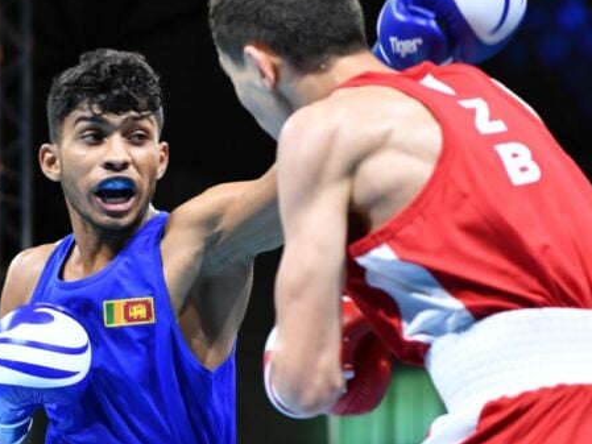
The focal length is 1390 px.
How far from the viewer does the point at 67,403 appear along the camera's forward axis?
2.63 meters

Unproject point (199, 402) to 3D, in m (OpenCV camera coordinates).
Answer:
(-0.19, 0.36, 2.73)

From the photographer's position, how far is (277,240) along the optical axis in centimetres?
280

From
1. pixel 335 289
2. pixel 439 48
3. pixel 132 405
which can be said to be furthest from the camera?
pixel 132 405

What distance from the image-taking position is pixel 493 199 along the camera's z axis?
5.73ft

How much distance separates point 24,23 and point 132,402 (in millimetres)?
5406

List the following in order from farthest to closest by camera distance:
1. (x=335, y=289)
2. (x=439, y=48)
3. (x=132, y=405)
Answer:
1. (x=132, y=405)
2. (x=439, y=48)
3. (x=335, y=289)

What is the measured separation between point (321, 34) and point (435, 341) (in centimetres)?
44

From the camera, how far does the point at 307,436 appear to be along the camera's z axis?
33.3 ft

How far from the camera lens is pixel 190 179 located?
34.1 feet

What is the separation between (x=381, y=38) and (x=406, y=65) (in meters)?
0.07

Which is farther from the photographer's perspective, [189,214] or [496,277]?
[189,214]

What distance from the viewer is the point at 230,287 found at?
2814 millimetres

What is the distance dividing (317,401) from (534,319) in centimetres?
29

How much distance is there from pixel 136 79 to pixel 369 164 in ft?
3.96

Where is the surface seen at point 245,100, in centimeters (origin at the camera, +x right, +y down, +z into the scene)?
(-7, -17, 197)

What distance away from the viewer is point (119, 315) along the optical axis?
272 cm

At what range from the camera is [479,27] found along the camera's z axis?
2.08 meters

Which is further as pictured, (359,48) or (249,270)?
(249,270)

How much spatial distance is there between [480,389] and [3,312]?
151 cm

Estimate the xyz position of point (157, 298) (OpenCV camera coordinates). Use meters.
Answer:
(-0.27, 0.15, 2.71)

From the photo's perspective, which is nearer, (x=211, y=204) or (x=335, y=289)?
(x=335, y=289)

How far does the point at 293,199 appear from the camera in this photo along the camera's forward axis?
5.76 feet
